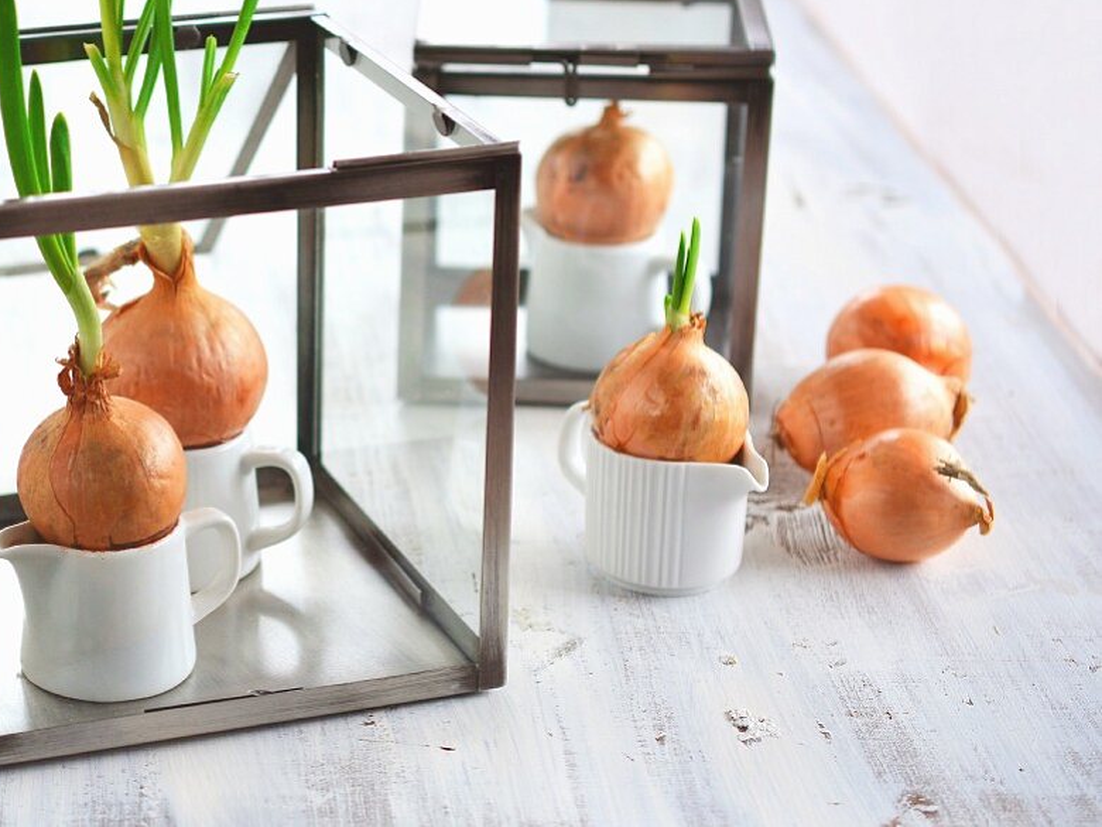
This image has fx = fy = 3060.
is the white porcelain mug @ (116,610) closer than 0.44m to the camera no
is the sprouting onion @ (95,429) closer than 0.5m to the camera no
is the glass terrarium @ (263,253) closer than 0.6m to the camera no
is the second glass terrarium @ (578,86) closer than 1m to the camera no
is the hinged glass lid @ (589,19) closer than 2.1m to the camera yes
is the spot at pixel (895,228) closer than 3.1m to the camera yes
